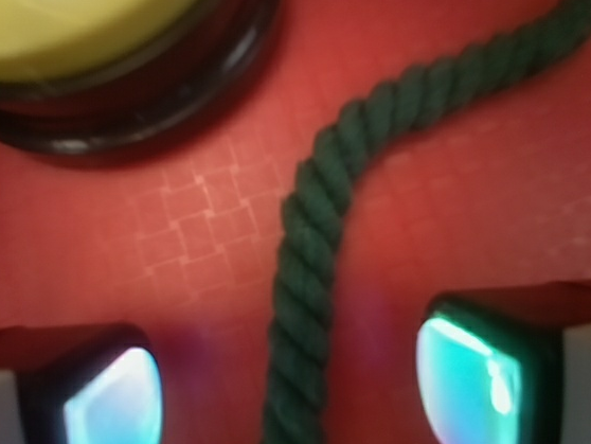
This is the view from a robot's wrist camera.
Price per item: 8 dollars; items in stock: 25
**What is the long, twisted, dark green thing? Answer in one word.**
Rope

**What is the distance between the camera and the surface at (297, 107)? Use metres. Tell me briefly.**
About 0.086 metres.

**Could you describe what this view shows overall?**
A twisted length of cord curves across a red surface with a faint woven-looking pattern. A round yellow item with a dark, shiny rim is partly visible at the upper left. Two dark gripper fingers with glowing bluish-green faces reach in from the lower left and lower right.

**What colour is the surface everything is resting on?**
Red

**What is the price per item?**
8 dollars

